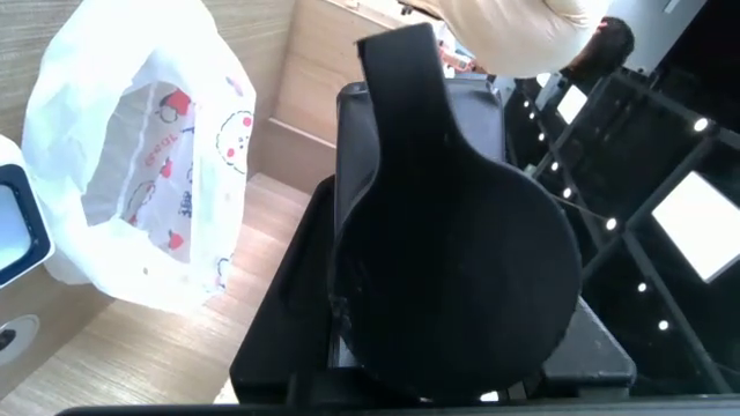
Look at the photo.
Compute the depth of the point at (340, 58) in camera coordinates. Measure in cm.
76.2 cm
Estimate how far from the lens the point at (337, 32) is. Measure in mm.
743 mm
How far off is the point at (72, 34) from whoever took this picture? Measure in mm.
302 mm
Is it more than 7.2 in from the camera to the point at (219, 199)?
Yes
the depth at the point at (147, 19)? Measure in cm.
31.2 cm
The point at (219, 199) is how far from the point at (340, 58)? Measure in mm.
438 mm
